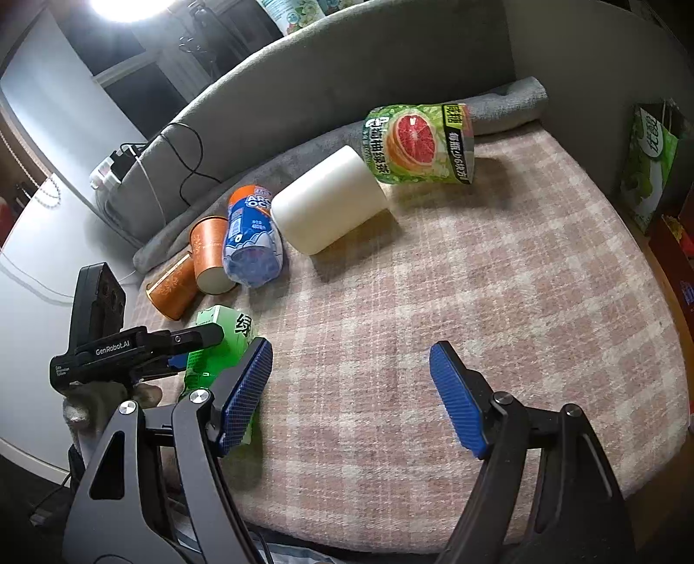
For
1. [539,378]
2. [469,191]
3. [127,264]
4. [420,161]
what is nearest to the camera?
[539,378]

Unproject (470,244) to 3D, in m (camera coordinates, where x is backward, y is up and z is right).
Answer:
(-0.199, 0.024, 0.098)

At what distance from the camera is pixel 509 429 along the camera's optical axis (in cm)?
5.6

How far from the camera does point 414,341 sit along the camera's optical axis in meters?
0.18

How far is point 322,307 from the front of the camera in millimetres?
232

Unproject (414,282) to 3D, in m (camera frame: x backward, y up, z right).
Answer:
(-0.205, -0.006, 0.051)

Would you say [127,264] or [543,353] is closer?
[543,353]

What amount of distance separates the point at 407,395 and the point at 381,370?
0.087 feet

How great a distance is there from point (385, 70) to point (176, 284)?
14.96 inches

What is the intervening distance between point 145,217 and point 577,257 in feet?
2.27

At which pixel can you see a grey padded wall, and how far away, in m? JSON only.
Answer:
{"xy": [347, 73], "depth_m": 0.260}

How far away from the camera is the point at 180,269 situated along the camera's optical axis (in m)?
0.30

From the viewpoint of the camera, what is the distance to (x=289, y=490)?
0.15 m

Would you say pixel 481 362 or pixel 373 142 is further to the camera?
pixel 373 142

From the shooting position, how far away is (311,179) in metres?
0.23

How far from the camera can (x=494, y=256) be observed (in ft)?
0.60

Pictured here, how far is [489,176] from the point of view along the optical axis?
22.6cm

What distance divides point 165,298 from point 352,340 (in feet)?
0.86
